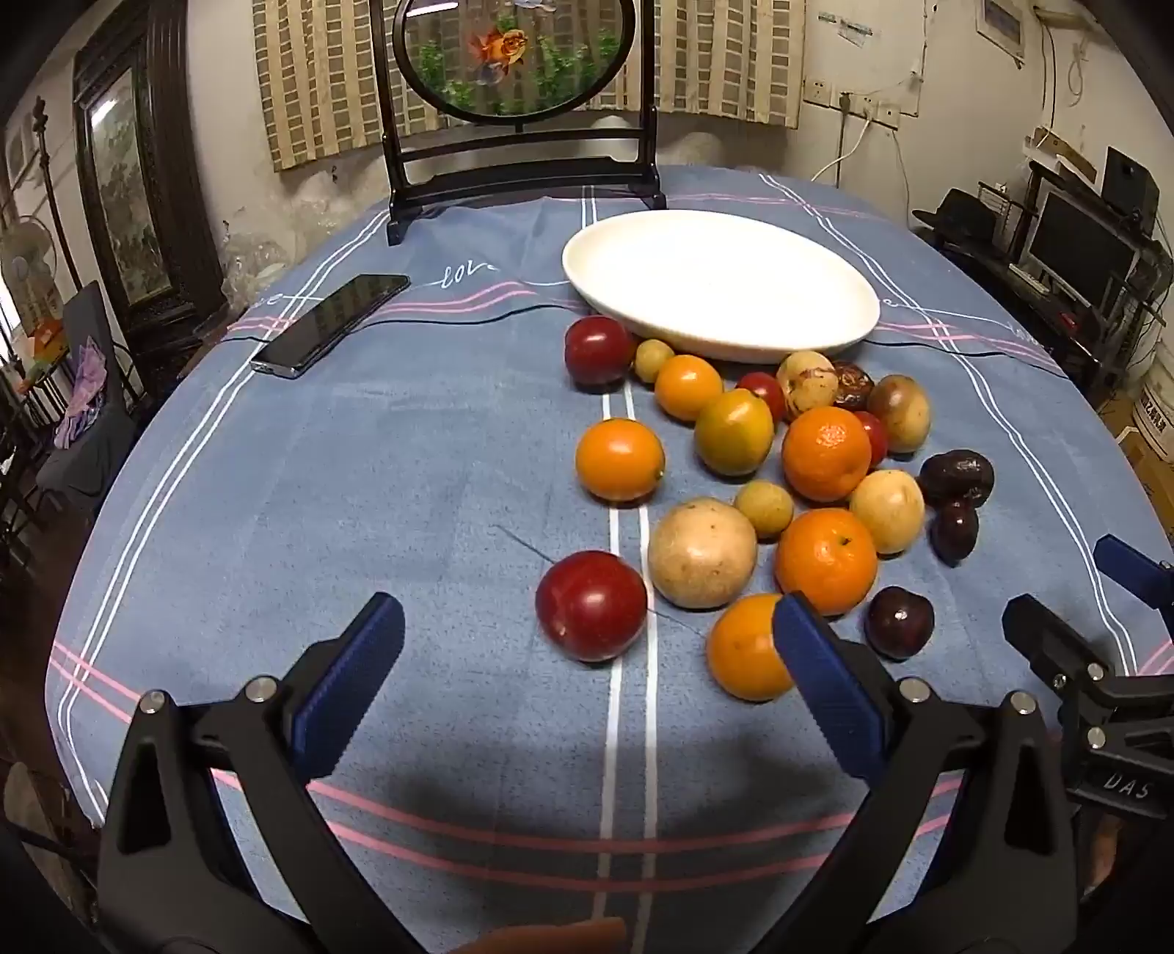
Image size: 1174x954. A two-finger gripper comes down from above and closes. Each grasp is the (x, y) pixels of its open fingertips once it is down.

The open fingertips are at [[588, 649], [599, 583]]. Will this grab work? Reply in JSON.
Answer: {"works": false, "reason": "too_narrow"}

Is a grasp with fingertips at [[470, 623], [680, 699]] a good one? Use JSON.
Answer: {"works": false, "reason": "slips"}

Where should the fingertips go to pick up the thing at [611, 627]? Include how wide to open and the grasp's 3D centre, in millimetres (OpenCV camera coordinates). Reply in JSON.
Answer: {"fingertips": [[508, 620], [674, 606]], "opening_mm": 61, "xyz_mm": [2, 55, 158]}

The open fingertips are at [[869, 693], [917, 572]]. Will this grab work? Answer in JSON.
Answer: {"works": true}

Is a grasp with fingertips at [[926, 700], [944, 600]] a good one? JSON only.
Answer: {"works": false, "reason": "slips"}

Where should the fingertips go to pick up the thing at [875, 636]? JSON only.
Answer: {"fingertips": [[876, 674], [910, 584]]}

